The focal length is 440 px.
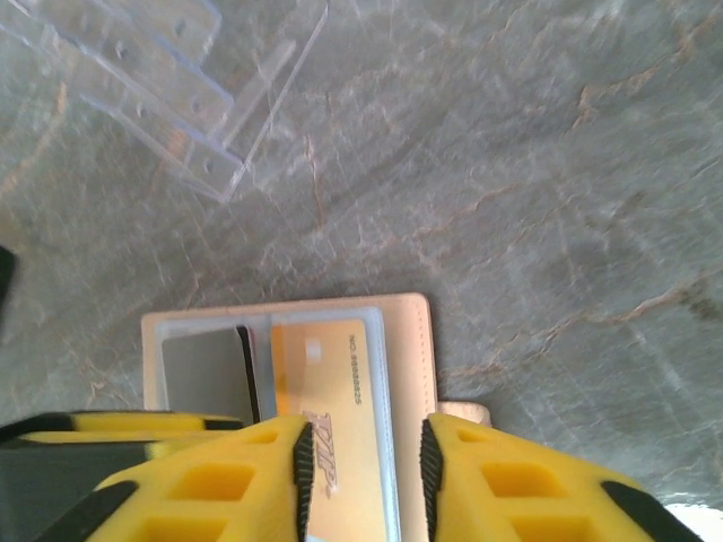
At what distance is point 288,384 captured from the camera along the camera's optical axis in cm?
18.2

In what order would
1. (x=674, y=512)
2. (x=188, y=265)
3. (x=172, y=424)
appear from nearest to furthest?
(x=674, y=512), (x=172, y=424), (x=188, y=265)

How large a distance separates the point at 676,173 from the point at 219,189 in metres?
0.19

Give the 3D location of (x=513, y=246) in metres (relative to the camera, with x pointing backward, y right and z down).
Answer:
(-0.156, 0.052, -0.007)

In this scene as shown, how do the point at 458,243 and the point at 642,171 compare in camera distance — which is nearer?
the point at 642,171

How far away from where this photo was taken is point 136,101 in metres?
0.25

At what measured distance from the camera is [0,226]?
0.31 meters

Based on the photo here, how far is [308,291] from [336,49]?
0.10m

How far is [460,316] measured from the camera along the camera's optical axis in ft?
0.54

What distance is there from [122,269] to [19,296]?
0.11 meters

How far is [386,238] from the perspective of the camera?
177 millimetres

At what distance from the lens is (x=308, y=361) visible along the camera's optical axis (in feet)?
0.58

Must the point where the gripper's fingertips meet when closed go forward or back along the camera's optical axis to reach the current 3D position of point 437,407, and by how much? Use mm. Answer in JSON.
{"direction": "forward", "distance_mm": 72}

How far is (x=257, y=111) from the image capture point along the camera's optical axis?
0.681 feet

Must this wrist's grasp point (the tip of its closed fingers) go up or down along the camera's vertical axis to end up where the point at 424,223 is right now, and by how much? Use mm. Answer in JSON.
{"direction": "up", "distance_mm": 52}

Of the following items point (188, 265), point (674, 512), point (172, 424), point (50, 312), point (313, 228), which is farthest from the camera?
point (50, 312)

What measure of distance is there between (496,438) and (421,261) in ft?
0.33

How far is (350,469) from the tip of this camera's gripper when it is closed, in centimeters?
8.5

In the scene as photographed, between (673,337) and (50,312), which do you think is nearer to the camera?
(673,337)

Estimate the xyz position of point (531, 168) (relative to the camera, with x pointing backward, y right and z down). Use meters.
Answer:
(-0.154, 0.058, -0.034)

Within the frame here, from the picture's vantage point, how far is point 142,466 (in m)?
0.07

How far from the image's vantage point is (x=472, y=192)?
0.533 feet

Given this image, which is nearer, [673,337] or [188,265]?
[673,337]

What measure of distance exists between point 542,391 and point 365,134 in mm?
119

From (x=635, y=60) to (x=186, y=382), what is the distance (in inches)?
8.83

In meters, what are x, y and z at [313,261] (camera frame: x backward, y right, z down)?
(-0.193, -0.023, -0.003)

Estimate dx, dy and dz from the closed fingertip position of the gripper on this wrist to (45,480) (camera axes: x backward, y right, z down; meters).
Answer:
(-0.009, -0.075, 0.014)
